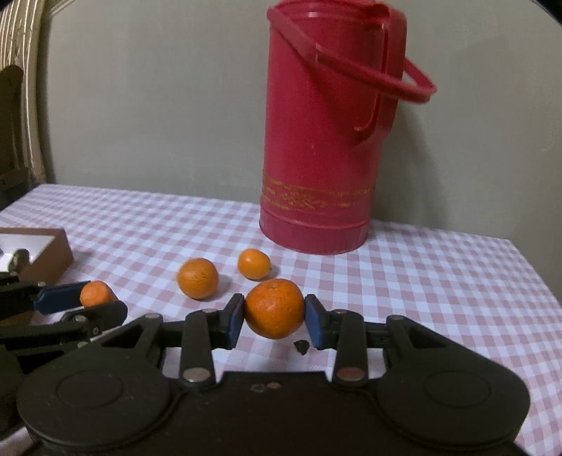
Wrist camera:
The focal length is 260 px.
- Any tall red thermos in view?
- Yes.
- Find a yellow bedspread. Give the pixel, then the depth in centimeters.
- I don't see any yellow bedspread in this image.
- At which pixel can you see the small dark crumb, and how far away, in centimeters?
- [301, 346], 19 cm
